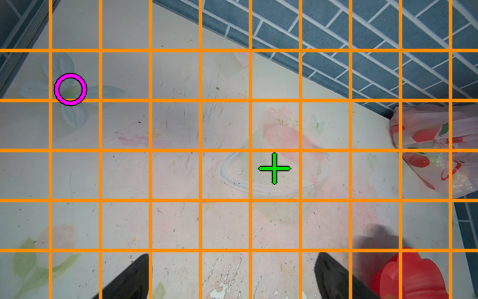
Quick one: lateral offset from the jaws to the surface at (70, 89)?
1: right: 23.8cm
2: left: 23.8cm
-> 2
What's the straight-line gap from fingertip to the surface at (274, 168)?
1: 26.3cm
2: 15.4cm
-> 1
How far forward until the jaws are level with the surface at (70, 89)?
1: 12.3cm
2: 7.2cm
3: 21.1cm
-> 3
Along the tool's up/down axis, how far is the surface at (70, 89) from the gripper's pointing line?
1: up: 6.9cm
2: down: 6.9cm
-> 1
